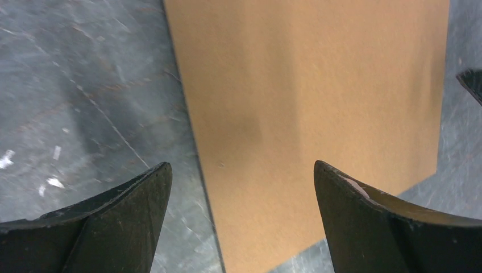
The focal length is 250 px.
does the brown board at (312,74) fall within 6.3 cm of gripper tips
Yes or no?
No
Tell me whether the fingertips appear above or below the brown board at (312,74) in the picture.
Below
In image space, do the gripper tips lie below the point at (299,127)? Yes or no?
Yes
